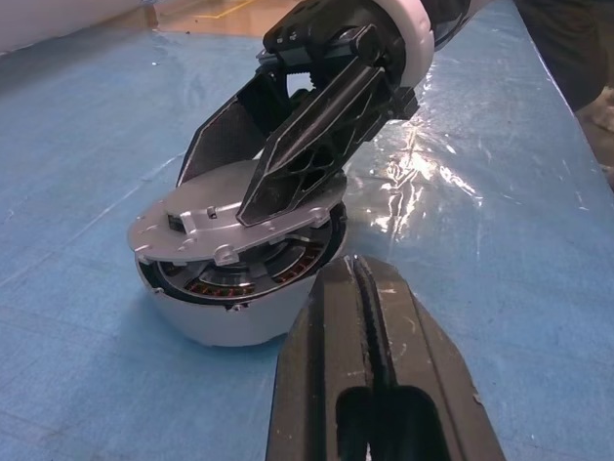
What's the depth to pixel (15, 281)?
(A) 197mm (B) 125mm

A

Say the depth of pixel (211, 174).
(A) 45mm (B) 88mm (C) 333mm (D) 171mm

D

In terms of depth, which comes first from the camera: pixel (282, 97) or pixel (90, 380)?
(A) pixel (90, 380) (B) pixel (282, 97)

A

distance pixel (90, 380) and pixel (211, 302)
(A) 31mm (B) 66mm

B

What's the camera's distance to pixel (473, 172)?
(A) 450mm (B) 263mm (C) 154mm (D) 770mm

B

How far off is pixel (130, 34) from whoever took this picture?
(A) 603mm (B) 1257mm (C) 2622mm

A

